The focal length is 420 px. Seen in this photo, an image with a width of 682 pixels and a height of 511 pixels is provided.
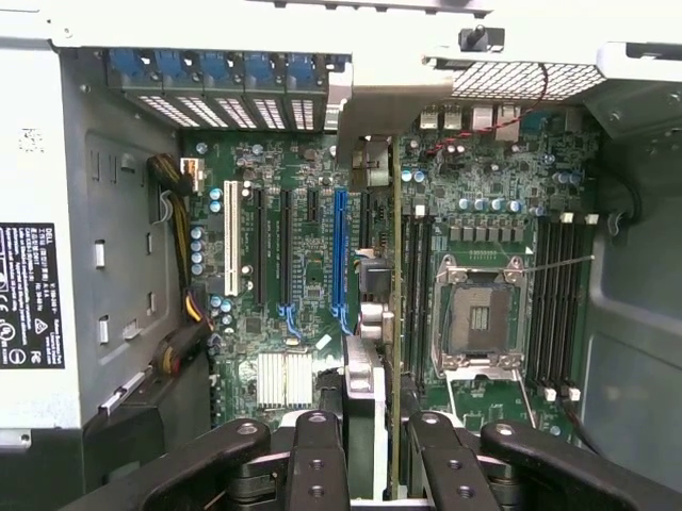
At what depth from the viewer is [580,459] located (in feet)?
0.289

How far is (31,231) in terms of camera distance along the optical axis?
0.176 m

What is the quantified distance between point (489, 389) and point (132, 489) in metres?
0.325

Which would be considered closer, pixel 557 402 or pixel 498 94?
pixel 498 94

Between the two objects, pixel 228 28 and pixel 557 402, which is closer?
pixel 228 28

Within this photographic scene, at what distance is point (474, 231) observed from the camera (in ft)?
1.081

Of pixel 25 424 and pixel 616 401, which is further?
pixel 616 401

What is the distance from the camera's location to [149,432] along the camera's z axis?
0.219 metres

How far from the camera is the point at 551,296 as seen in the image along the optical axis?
34.0 centimetres

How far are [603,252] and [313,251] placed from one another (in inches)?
9.13

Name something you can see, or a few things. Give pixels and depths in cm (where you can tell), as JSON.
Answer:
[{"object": "gpu", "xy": [396, 309]}, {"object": "CPU socket", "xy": [480, 315], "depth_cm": 34.0}]

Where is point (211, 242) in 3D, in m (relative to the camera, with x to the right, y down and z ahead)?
(-0.098, -0.014, 0.322)

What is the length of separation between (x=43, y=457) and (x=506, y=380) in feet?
1.022

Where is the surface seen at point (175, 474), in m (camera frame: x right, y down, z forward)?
(-0.032, 0.042, 0.082)

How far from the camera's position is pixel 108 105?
208mm

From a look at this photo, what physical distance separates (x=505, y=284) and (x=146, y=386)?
0.884ft

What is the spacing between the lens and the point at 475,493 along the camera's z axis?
0.242 ft

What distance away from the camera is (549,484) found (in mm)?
91
